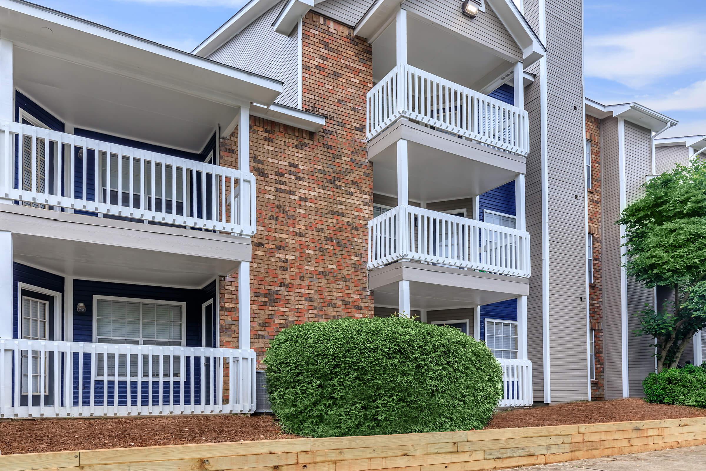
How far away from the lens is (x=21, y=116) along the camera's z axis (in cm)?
1055

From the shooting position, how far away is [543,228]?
55.7ft

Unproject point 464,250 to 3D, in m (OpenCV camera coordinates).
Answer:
(2.91, 0.40, 16.20)

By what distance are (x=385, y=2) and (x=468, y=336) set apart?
7.28 metres

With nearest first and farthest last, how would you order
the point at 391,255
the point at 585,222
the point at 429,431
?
1. the point at 429,431
2. the point at 391,255
3. the point at 585,222

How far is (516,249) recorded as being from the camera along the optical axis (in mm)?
14172

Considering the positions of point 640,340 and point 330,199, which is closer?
point 330,199

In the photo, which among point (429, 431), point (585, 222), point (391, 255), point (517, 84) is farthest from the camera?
point (585, 222)

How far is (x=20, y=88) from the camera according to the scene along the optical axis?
34.2 ft

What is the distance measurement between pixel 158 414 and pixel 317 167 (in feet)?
19.4

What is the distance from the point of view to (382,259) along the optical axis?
1284 centimetres

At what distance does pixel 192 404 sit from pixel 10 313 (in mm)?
2981

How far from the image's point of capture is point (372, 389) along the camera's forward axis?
8695 millimetres

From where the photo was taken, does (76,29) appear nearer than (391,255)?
Yes

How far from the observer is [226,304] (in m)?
11.5

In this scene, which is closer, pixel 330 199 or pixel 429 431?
pixel 429 431

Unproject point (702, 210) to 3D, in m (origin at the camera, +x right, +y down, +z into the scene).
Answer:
(9.58, -0.70, 17.03)

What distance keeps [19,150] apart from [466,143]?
28.7 ft

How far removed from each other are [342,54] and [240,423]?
27.5 ft

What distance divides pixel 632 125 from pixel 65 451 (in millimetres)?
19032

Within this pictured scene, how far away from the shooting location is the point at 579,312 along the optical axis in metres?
17.3

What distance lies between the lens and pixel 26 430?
7668 millimetres

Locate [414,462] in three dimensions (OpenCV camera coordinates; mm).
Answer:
(838, 3076, 8438)
